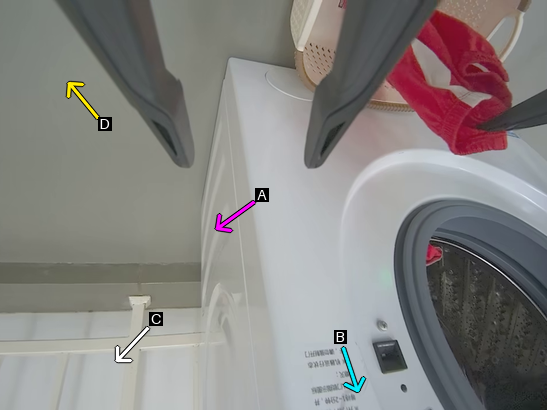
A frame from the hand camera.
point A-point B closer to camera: point B
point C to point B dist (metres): 0.975
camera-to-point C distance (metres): 0.864
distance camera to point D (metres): 0.433
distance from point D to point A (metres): 0.347
